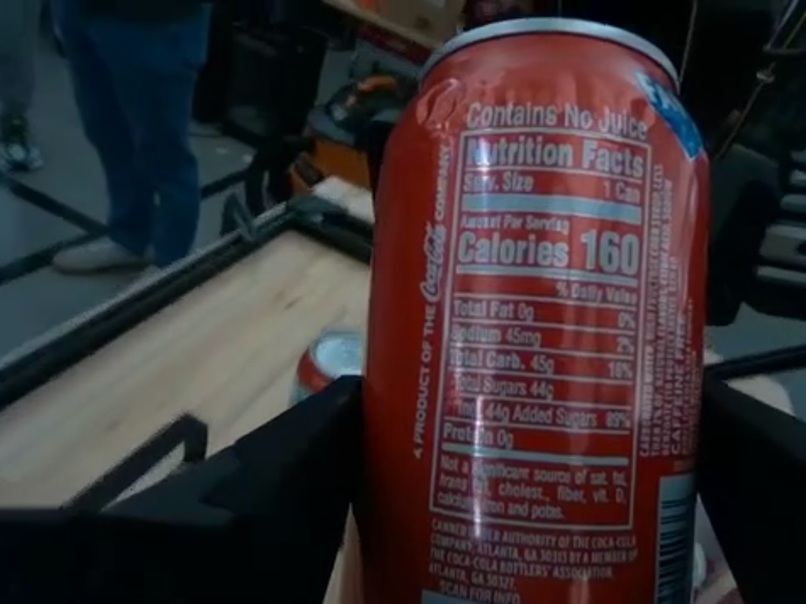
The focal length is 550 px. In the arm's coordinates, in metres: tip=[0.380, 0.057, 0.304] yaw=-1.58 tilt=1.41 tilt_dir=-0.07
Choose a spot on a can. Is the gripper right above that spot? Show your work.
Can: pixel (535, 307)
Where the gripper would land: (524, 406)
Error right in the image ~ -0.012 m
Error up in the image ~ -0.018 m (measured in the arm's xy plane; from this camera angle, the point appears above the landing spot)
Image right, in the arm's axes = (cos(yaw), sin(yaw)) = (cos(-1.58), sin(-1.58)) = (-0.009, -1.000)
Image up, in the arm's axes = (-sin(yaw), cos(yaw)) = (1.000, -0.009)
Move = error right * image right + error up * image up = -0.012 * (-0.009, -1.000) + (-0.018) * (1.000, -0.009) = (-0.018, 0.012) m
Goal = tip + move = (0.380, 0.057) + (-0.018, 0.012) = (0.362, 0.069) m
Distance to move = sqrt((-0.018)**2 + 0.012**2) = 0.022 m
Lined up (within 0.02 m)? 0.022 >= 0.02, so no
